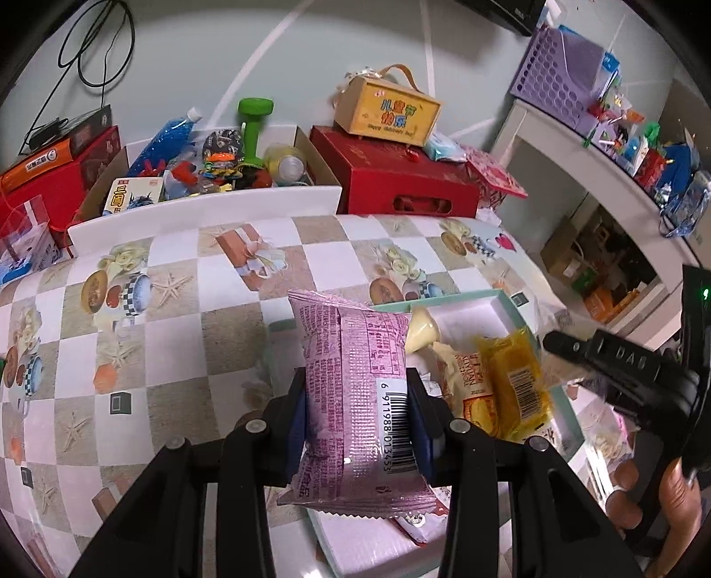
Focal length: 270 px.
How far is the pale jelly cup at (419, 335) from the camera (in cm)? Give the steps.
Real size ≈ 3.3 cm
Edges: (411, 315), (425, 347)
Apparent size = √((425 - 411)² + (347 - 315)²) = 35 px
Distance = focal length · real size / apparent size = 270 · 3.3 / 35 = 25.5 cm
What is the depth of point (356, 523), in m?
0.157
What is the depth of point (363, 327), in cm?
10.8
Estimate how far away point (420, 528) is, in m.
0.143
